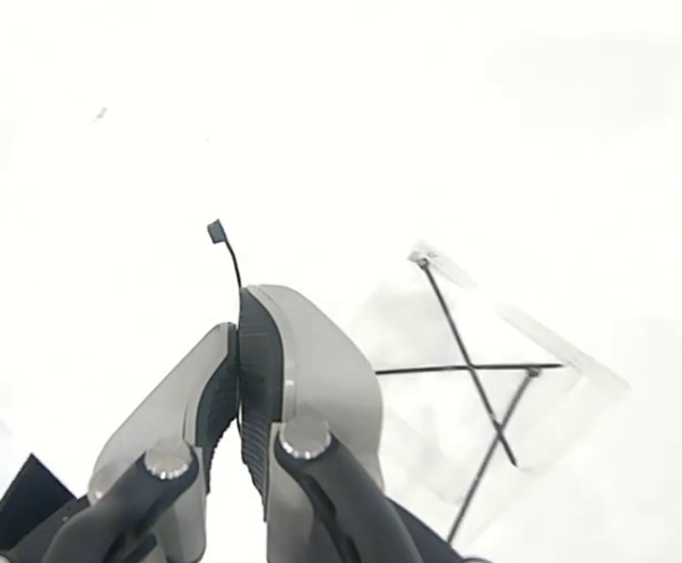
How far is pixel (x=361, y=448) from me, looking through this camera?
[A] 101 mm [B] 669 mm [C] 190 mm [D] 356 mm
[A] 101 mm
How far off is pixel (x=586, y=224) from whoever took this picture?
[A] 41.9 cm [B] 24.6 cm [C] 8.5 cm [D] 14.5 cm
[B] 24.6 cm
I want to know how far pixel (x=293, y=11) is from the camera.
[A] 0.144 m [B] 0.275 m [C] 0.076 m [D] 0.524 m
[B] 0.275 m
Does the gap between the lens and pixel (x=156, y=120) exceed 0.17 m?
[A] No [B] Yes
[B] Yes
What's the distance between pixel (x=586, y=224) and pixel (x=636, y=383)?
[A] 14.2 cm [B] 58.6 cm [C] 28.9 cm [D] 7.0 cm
[D] 7.0 cm
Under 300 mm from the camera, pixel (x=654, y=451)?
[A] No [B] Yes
[B] Yes
